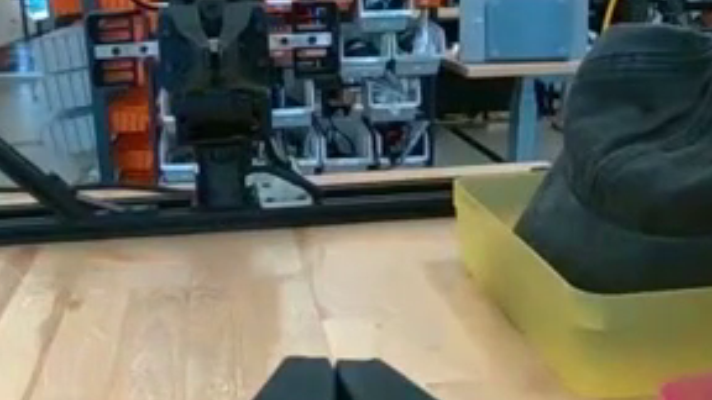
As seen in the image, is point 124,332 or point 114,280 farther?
point 114,280

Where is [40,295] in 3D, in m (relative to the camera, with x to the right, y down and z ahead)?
(-0.248, 0.075, 0.605)

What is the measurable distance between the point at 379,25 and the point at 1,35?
2353mm

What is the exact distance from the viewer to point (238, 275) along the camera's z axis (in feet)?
2.10

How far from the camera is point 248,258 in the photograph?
26.71 inches

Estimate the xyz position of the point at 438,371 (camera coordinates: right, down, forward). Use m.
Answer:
(0.048, 0.103, 0.488)

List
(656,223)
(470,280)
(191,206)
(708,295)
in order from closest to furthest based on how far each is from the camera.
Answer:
(708,295), (656,223), (470,280), (191,206)

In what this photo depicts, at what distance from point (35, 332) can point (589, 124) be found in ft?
1.33

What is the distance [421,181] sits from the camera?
85.6 cm

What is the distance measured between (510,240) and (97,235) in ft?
1.28

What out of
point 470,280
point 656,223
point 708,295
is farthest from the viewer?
point 470,280

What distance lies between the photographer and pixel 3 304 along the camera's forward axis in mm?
584

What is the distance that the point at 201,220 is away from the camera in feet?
2.46

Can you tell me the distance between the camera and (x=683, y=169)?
0.52 meters

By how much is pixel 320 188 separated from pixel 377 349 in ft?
1.06

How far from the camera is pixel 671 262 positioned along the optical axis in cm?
52.4

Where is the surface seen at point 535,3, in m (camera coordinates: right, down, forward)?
(0.519, -0.579, 2.494)

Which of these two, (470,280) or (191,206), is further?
(191,206)

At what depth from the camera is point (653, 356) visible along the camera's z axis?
1.502 ft

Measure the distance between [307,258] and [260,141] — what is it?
0.14 m

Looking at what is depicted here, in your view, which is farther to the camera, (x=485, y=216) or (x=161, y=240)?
(x=161, y=240)

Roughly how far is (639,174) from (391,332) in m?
0.19

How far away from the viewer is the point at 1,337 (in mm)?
532
